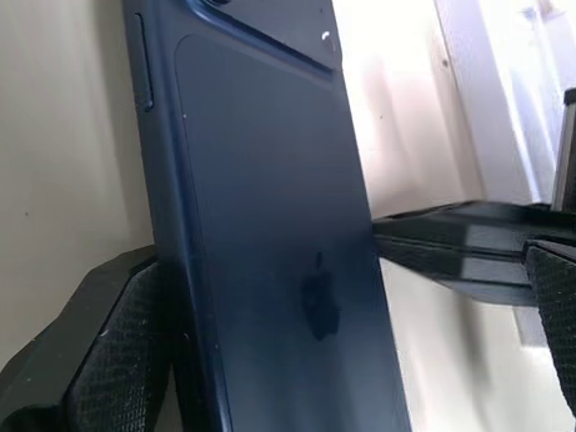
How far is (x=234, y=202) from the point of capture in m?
0.10

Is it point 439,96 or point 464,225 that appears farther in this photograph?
point 439,96

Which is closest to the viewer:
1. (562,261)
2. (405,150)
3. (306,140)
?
(562,261)

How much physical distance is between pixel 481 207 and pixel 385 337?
4.7 centimetres

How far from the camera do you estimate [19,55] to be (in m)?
0.09

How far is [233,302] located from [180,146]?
29 millimetres

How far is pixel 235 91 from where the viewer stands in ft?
0.34

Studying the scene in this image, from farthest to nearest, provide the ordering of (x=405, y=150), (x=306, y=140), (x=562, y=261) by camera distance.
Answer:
(x=405, y=150) → (x=306, y=140) → (x=562, y=261)

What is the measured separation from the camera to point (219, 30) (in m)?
0.10

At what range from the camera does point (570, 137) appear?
0.16 m

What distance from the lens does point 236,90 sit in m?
0.10

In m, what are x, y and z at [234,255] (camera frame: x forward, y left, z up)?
(0.092, 0.010, -0.007)

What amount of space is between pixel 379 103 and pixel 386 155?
20 millimetres

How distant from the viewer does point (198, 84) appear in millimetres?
94

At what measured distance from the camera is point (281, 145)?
11.3 cm

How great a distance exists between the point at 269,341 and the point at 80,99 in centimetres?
6.1

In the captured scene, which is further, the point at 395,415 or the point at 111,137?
the point at 395,415

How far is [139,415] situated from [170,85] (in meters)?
0.06

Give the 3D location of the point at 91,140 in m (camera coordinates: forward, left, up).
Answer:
(0.099, 0.039, 0.015)

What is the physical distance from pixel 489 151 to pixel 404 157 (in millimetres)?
68

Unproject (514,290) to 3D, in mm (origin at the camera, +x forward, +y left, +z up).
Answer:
(144, -68, -23)

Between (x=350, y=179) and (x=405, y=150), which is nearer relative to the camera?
(x=350, y=179)

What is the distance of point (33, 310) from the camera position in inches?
3.39
